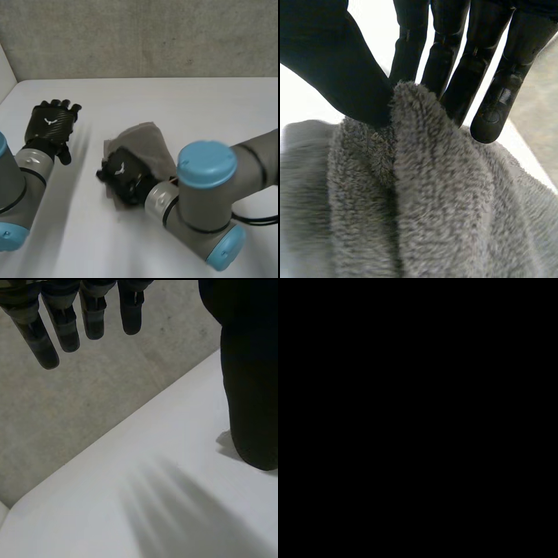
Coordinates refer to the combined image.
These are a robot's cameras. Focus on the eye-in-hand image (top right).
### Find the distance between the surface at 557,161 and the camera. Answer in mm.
About 643 mm.

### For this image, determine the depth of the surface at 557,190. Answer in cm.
About 61.9 cm.

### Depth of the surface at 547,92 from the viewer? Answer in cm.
About 72.7 cm.

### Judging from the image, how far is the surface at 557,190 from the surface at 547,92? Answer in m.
About 0.310 m.

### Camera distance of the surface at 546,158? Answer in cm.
About 66.7 cm.

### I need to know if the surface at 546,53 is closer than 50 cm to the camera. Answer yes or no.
No.

